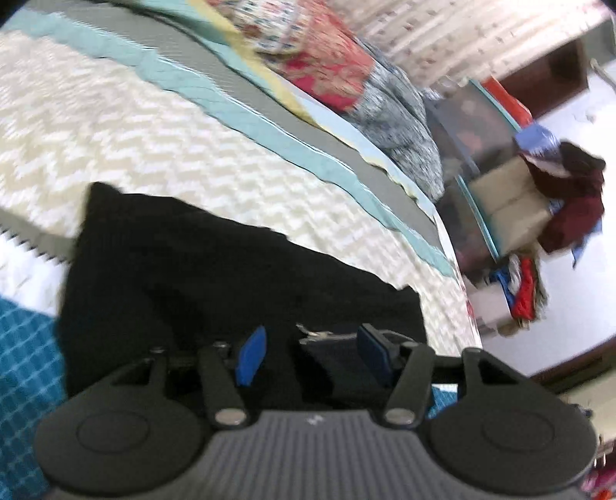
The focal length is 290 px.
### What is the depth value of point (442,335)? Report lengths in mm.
521 millimeters

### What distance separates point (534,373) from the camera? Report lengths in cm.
135.3 centimeters

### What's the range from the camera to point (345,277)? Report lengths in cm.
33.9 centimeters

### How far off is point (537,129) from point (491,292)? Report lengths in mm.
665 millimeters

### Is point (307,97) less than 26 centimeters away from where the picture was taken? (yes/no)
no

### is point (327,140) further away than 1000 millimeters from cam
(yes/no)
no

